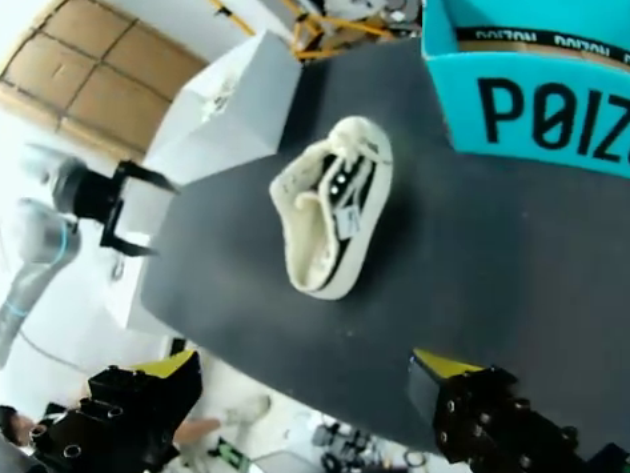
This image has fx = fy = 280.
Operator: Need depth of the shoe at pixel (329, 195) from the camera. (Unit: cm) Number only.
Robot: 29.5
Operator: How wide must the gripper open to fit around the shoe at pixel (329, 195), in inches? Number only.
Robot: 5.5
